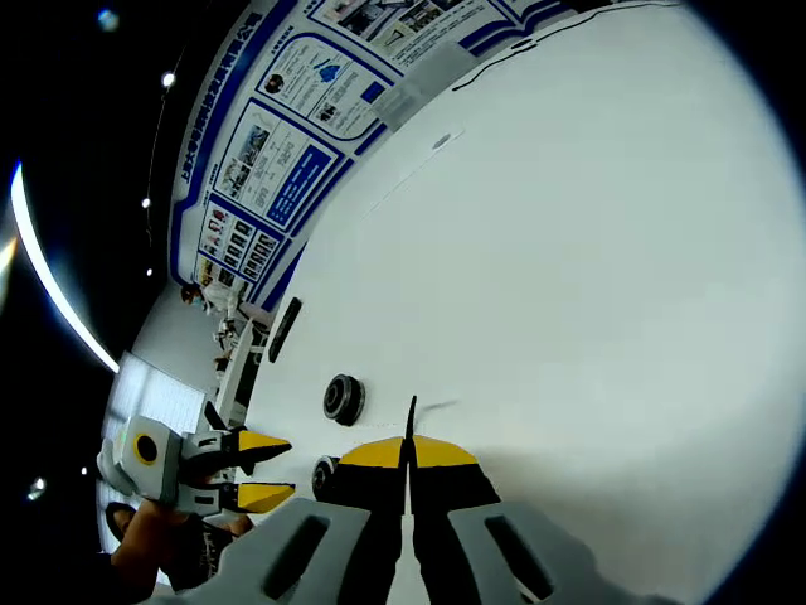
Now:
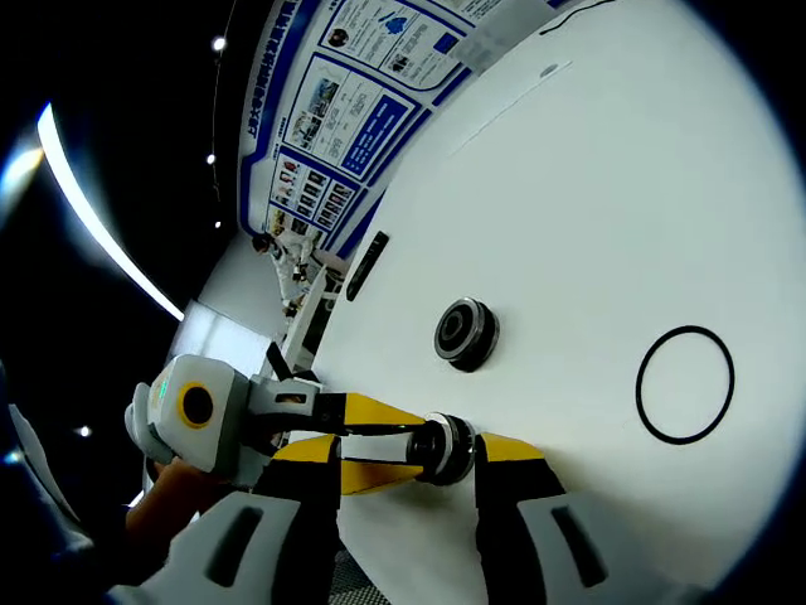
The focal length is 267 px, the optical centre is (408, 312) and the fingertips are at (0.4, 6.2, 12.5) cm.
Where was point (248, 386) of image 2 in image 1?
[180, 440]
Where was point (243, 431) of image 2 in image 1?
[180, 473]
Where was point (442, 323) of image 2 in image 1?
[326, 393]
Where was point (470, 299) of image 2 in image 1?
[343, 375]
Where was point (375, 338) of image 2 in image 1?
[291, 398]
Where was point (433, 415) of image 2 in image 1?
[324, 457]
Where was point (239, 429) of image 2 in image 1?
[178, 470]
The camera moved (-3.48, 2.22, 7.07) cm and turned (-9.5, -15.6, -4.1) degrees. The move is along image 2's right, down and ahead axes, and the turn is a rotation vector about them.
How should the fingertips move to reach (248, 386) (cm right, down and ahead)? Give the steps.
Match in image 1: (180, 440)
Lens distortion: too large to triangulate
Estimated depth ≈ 16.4 cm
Right of the camera ≈ -11.6 cm
Down from the camera ≈ 5.4 cm
Offset = (right, down, depth) − fingertips = (-11.6, 5.4, 16.4) − (0.4, 6.2, 12.5) = (-12.0, -0.8, 3.9) cm
Would closing now pinch that exact spot? no
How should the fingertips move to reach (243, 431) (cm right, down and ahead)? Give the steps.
Match in image 1: (180, 473)
Lens distortion: too large to triangulate
Estimated depth ≈ 14.7 cm
Right of the camera ≈ -11.5 cm
Down from the camera ≈ 8.4 cm
Offset = (right, down, depth) − fingertips = (-11.5, 8.4, 14.7) − (0.4, 6.2, 12.5) = (-11.9, 2.2, 2.2) cm
Would closing now pinch that exact spot? no
